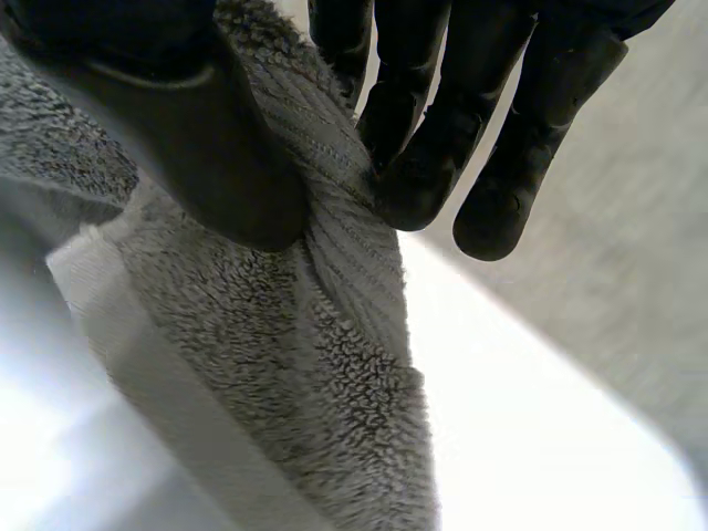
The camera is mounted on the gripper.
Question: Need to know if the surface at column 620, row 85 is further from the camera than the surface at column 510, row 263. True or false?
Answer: false

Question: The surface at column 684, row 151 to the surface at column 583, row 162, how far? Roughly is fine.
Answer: approx. 113 millimetres

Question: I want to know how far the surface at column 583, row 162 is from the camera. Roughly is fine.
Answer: approx. 599 millimetres

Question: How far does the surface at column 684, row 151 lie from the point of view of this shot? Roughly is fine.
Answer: approx. 548 millimetres

